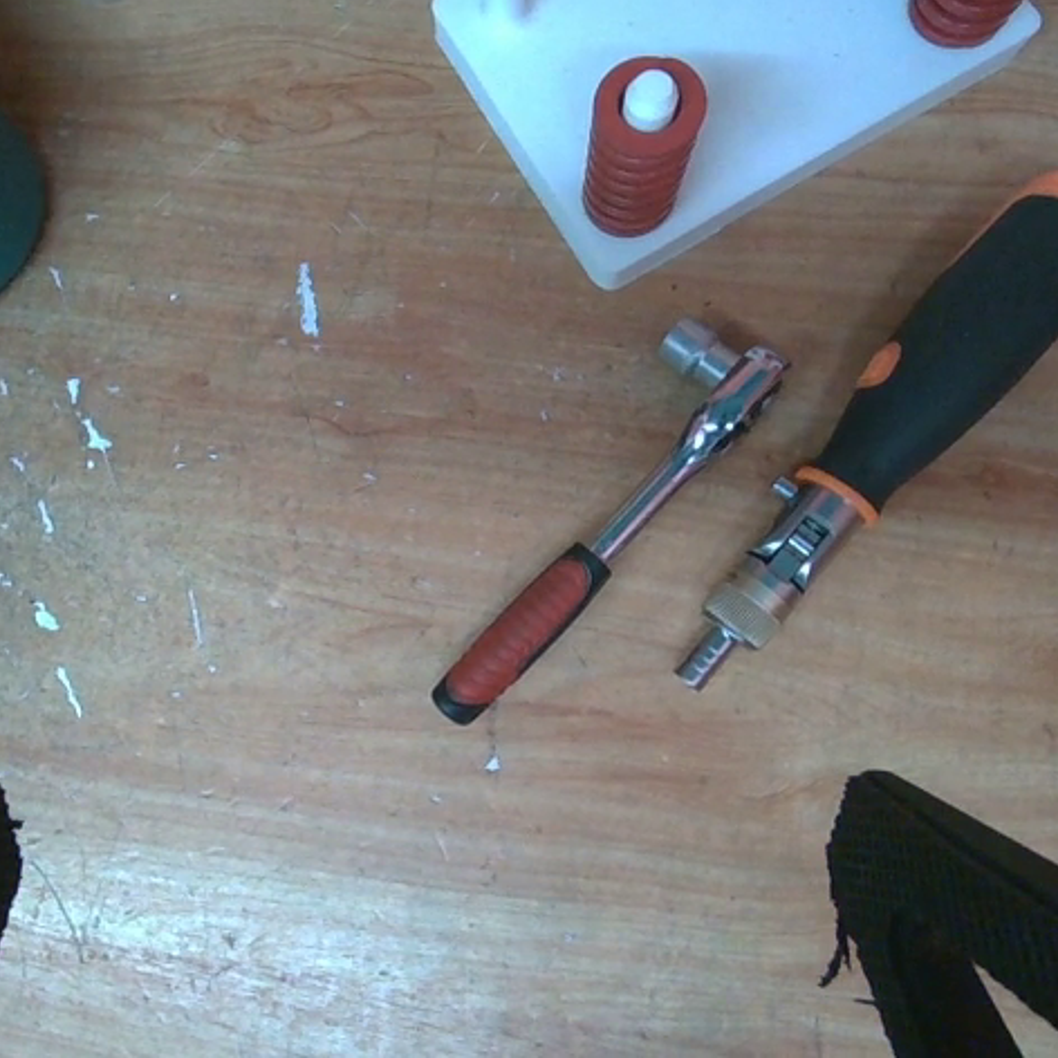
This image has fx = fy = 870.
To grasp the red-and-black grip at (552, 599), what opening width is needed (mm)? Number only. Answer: 17
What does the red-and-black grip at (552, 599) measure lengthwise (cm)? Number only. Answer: 6.7
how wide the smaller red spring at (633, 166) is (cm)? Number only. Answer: 2.7
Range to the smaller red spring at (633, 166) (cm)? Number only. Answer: 23.8
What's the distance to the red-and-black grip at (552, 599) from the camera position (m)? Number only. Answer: 0.263
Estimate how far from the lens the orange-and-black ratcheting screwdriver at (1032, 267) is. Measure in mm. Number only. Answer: 243
